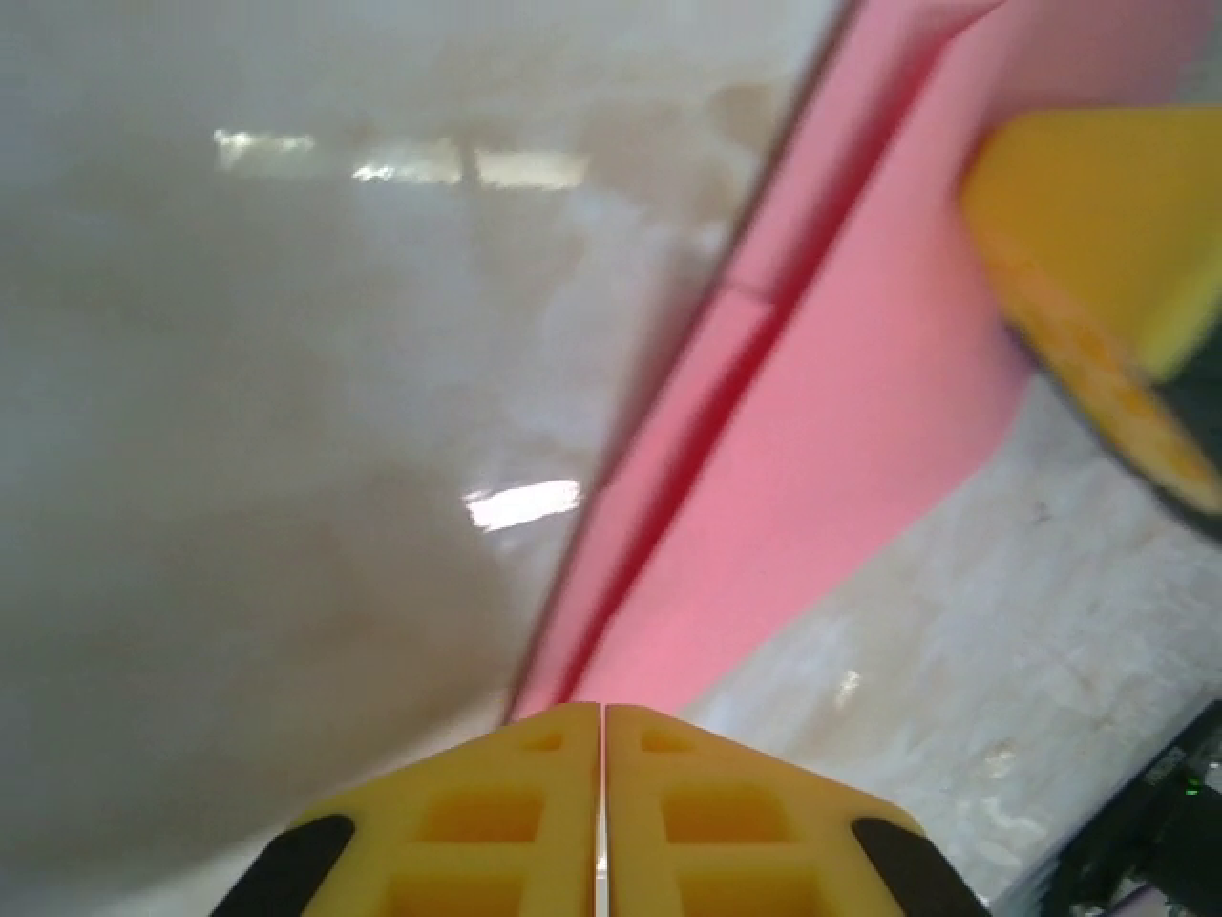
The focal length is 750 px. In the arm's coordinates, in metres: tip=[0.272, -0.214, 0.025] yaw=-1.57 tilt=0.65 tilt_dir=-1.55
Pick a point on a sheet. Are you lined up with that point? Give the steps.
Sheet: pixel (823, 442)
Where the gripper would land if it went straight down: (542, 676)
Offset right in the picture: about 0.052 m
Offset up in the picture: about 0.023 m
Picture right, in the arm's axes = (cos(yaw), sin(yaw)) = (cos(-1.57), sin(-1.57)) = (0.001, -1.000)
Picture up, in the arm's axes = (-sin(yaw), cos(yaw)) = (1.000, 0.001)
Move = offset right * picture right + offset up * picture up = 0.052 * (0.001, -1.000) + 0.023 * (1.000, 0.001) = (0.023, -0.052) m
Goal = tip + move = (0.272, -0.214) + (0.023, -0.052) = (0.295, -0.266) m
Distance to move = sqrt(0.023^2 + (-0.052)^2) = 0.057 m
Lined up (within 0.02 m)? 0.057 >= 0.02, so no
